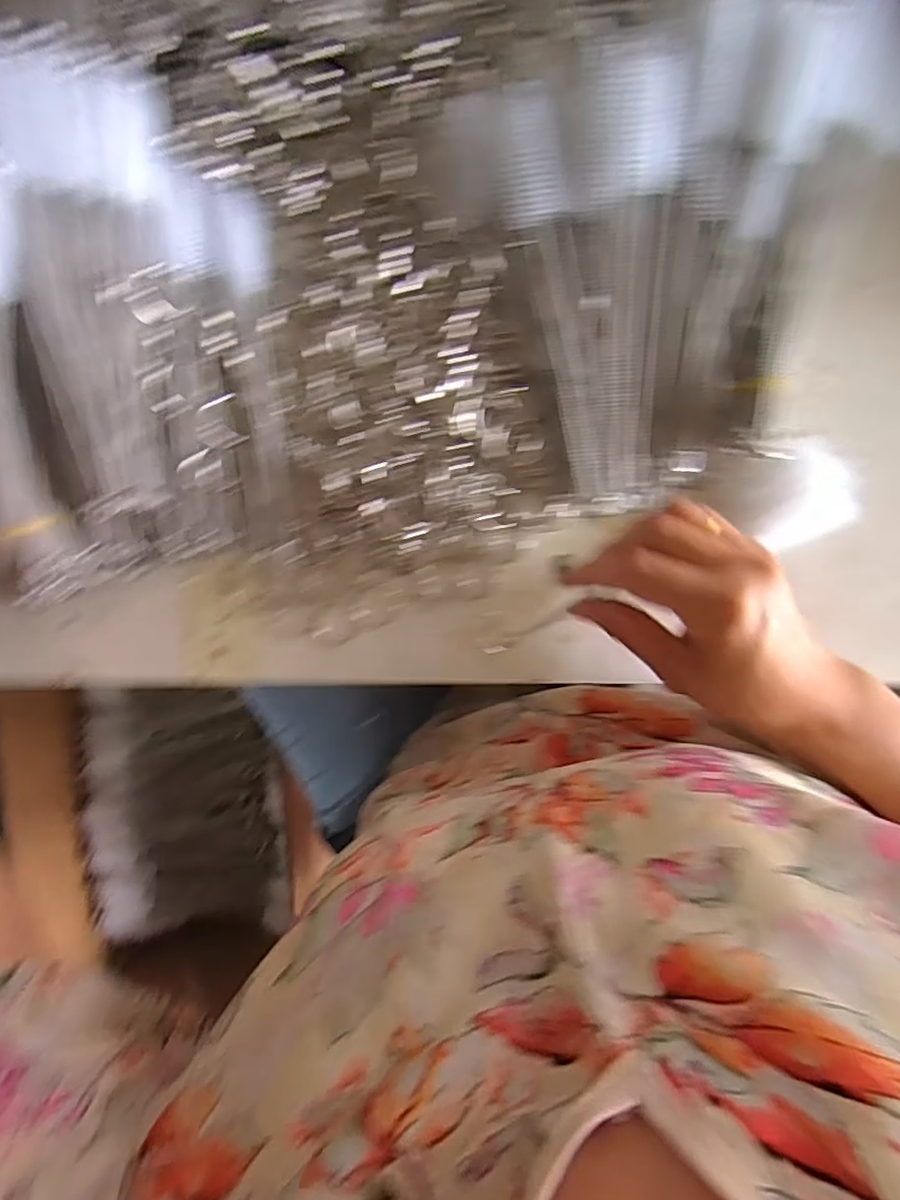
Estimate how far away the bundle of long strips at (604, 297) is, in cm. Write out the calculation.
Edges: (590, 43), (590, 501)
Real size ≈ 22.5 cm
Size in the image = 501 − 43 = 458 px
Focal length ≈ 600 px
Distance from the camera = focal length × real size ÷ size in the image = 600 × 22.5 ÷ 458 = 29.5 cm
